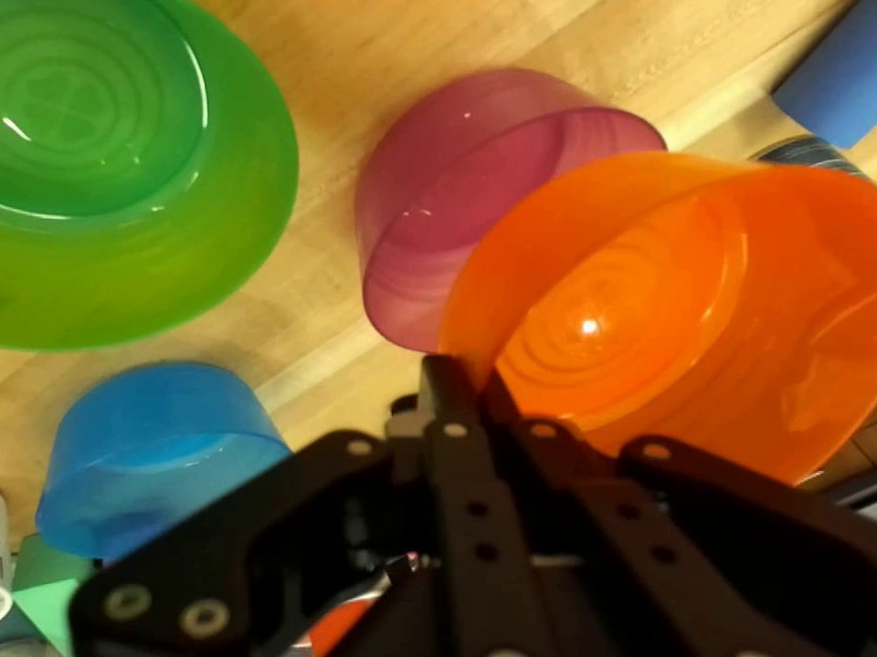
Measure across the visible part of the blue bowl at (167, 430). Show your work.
Physical size ≈ 10.6 cm
Opposite edges: (35, 516), (248, 387)
Size in pixels = √((248 - 35)² + (516 - 387)²) = 249 px
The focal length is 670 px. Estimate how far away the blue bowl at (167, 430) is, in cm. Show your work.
Distance = focal length × physical size / size in pixels = 670 × 10.6 / 249 = 28.5 cm
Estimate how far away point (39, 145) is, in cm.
20.4
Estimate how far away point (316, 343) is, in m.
0.334
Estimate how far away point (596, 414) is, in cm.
22.3
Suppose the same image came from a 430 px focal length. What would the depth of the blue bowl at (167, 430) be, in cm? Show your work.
Distance = focal length × physical size / size in pixels = 430 × 10.6 / 249 = 18.3 cm
